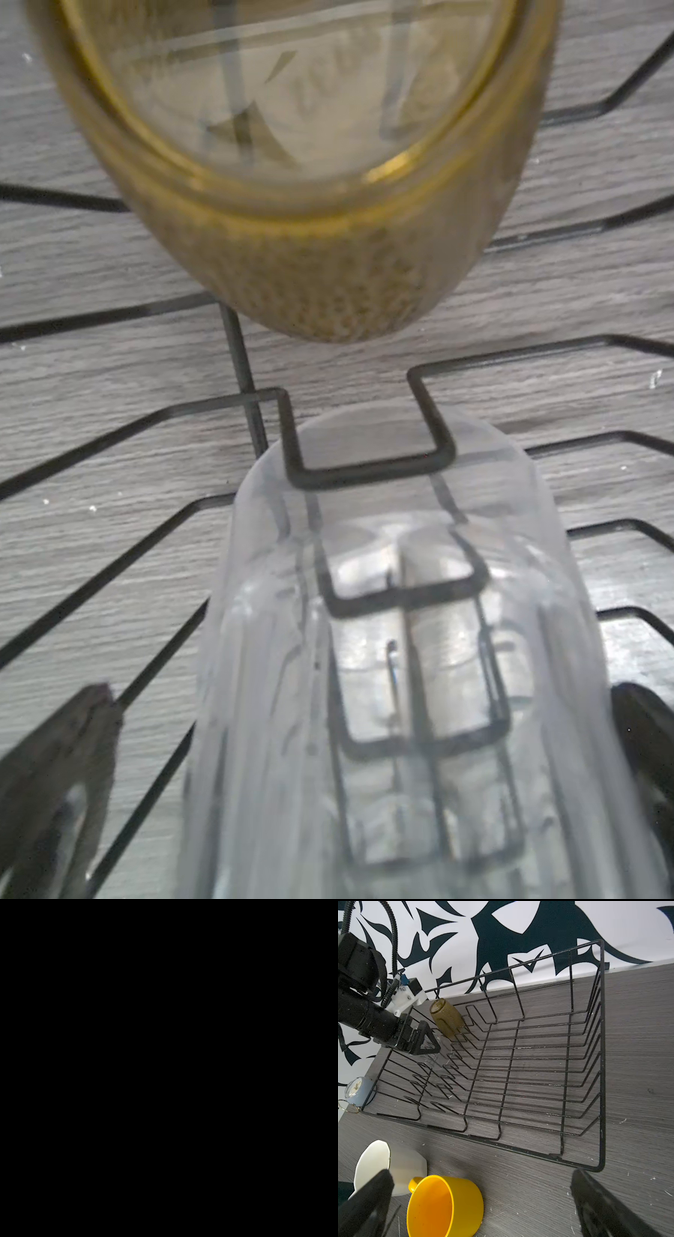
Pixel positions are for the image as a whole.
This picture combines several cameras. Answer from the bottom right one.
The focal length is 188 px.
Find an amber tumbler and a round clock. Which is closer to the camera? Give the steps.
Amber tumbler: at (447, 1019), depth ≈ 48.3 cm
Round clock: at (358, 1090), depth ≈ 57.7 cm
Compare the depths: 48.3 < 57.7
Closer to the camera: amber tumbler
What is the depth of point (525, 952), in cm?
48.9
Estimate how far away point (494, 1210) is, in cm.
30.8
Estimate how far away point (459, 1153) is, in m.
0.383
